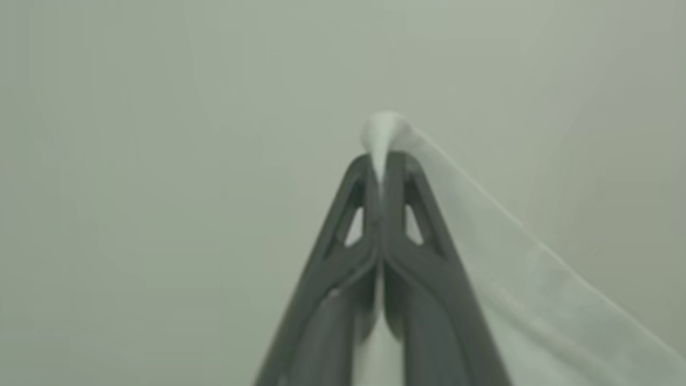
### Looking at this photo, what's the depth of the spot at pixel [4, 109] in inches?
~17 inches

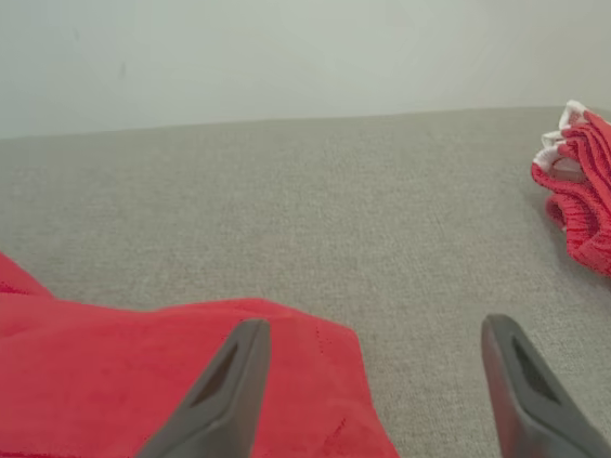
### Looking at this photo, what's the depth of the spot at pixel [440, 142] in inches?
~16 inches

